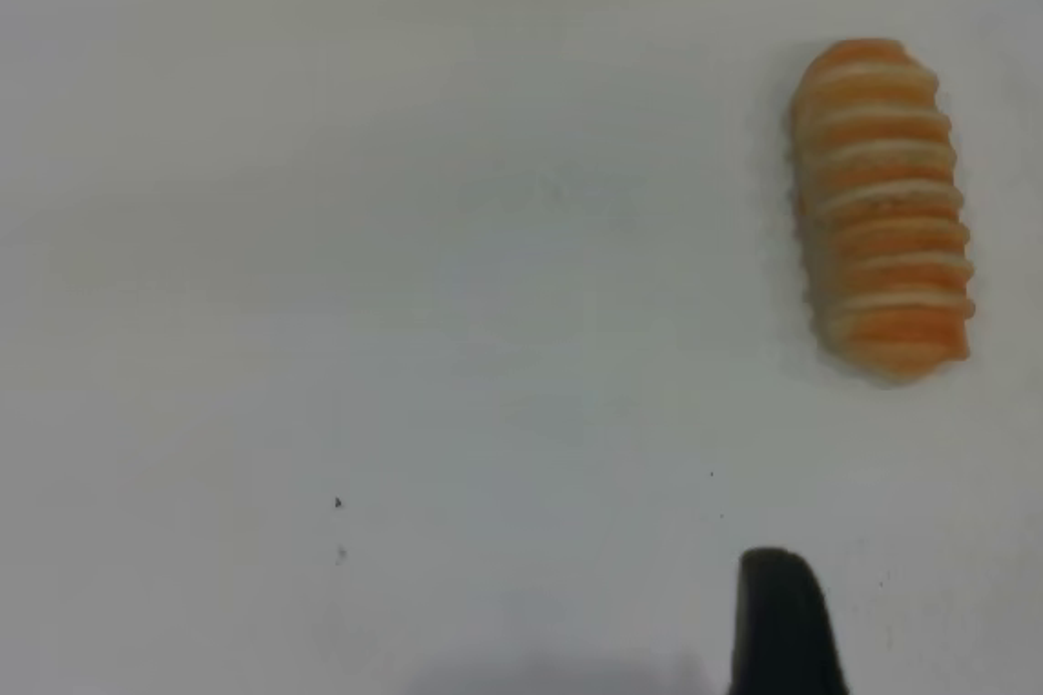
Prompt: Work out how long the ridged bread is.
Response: 15.2 cm

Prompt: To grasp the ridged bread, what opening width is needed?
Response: 6.7 cm

